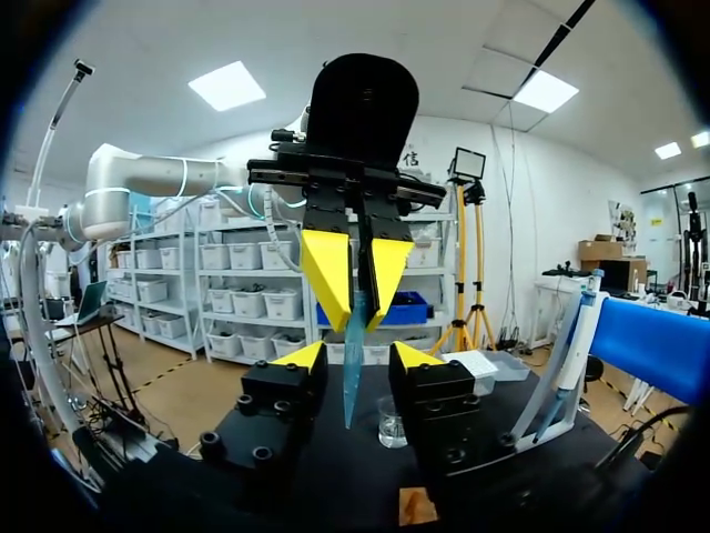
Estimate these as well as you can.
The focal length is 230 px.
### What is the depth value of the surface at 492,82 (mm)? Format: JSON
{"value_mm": 1439}

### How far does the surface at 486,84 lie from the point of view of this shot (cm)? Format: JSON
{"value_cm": 149.5}

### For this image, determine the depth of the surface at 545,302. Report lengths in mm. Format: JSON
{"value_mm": 2088}

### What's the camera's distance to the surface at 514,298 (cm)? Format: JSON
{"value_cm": 218.0}

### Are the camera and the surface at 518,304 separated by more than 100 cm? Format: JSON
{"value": true}

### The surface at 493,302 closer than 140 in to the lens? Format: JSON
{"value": true}

